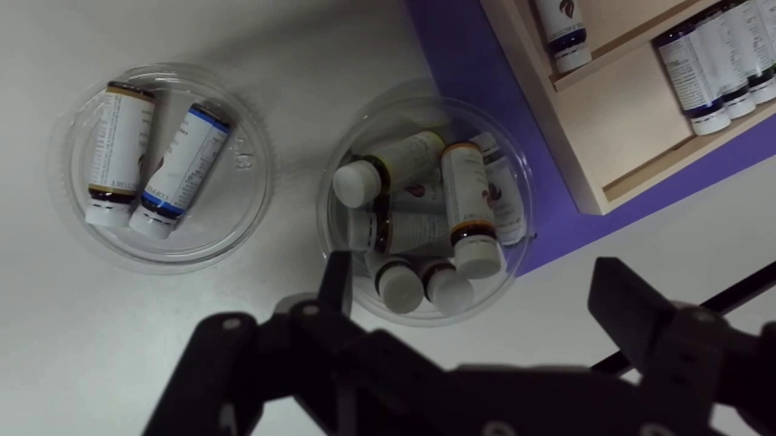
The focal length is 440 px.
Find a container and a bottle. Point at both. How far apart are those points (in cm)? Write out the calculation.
Container: at (222, 217), depth ≈ 27.7 cm
Bottle: at (467, 192), depth ≈ 23.0 cm
Difference in the image plane ≈ 14.5 cm
Depth difference = 27.7 - 23.0 = 4.7 cm
Straight-line distance = √(difference in the image plane² + depth difference²) = √(14.5² + 4.7²) = 15.2 cm
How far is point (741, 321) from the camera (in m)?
0.361
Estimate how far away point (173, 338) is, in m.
0.276
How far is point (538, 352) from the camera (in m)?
0.327
